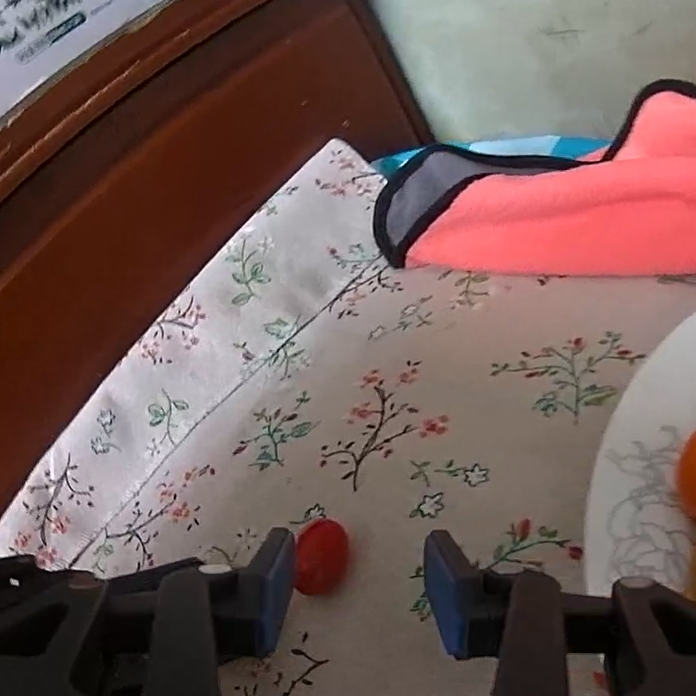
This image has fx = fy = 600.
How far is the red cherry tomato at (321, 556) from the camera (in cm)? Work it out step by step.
True size ≈ 2.6 cm
Opposite edges: (320, 594), (324, 518)
Size in the image = √((324 - 320)² + (594 - 518)²) = 76 px
Distance from the camera = focal length × true size / size in the image = 600 × 2.6 / 76 = 20.5 cm
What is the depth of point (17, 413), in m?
0.29
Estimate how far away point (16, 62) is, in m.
0.26
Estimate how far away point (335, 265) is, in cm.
33.7
